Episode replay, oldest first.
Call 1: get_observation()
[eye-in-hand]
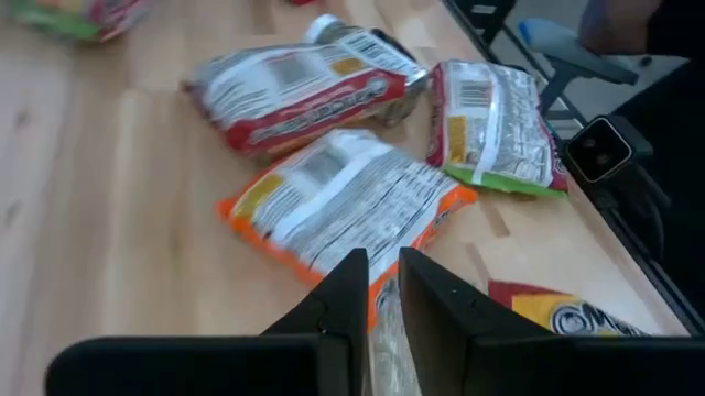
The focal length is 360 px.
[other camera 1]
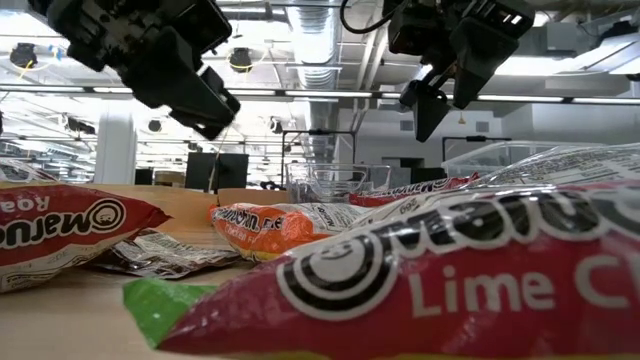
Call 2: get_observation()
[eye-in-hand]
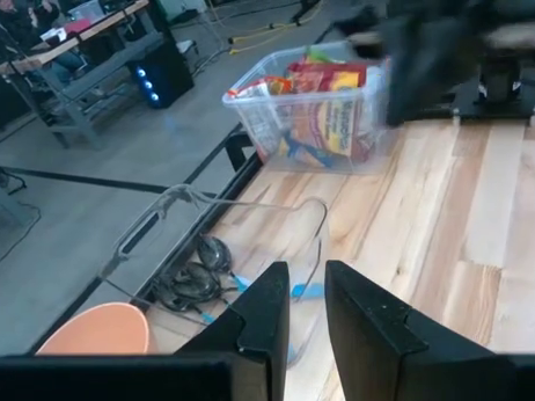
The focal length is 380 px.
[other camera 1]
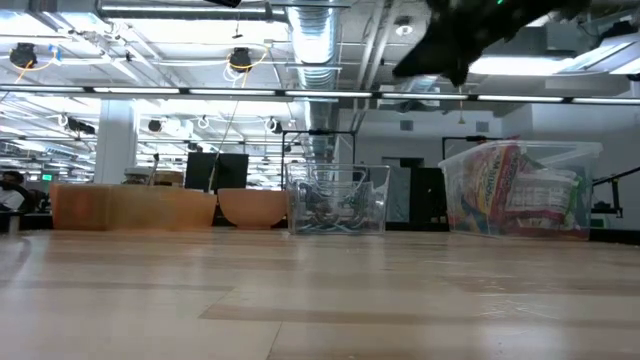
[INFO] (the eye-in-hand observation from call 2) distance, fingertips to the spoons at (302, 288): 35.7 cm
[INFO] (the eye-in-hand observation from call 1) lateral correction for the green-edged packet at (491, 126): Right
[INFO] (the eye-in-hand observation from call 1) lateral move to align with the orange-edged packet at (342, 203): Left by 1.7 cm
